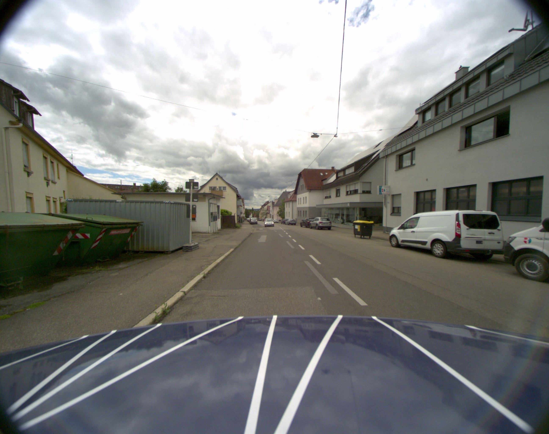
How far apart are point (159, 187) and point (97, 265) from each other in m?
20.2

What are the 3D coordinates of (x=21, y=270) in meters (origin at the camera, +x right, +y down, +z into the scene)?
(-5.43, 1.08, 4.12)

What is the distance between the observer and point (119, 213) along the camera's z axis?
7.68 metres

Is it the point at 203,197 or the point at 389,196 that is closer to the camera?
the point at 389,196

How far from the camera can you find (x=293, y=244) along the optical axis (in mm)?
11973

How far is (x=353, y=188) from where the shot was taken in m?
25.5

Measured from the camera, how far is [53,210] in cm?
1490

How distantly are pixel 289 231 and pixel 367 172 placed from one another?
11912mm

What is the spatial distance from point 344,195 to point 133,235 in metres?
26.1

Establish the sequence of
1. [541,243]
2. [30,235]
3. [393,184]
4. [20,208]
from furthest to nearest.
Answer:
1. [393,184]
2. [20,208]
3. [541,243]
4. [30,235]

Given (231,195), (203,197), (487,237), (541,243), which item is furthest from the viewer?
(231,195)

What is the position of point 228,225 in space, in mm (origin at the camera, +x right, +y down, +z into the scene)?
(-7018, 997, 28717)

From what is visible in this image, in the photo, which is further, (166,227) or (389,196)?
(389,196)

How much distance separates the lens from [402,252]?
944 centimetres

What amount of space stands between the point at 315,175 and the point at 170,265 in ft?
143

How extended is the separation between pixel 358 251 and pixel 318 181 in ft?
122

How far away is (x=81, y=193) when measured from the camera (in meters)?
19.9

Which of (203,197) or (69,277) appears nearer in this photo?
(69,277)

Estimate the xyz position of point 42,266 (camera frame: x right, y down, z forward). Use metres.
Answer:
(-5.46, 1.10, 4.52)

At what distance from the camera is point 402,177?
50.4 ft

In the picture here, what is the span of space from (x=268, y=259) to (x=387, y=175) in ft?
50.1

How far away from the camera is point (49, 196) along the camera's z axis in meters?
14.2

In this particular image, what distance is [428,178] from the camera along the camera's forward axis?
12831 millimetres
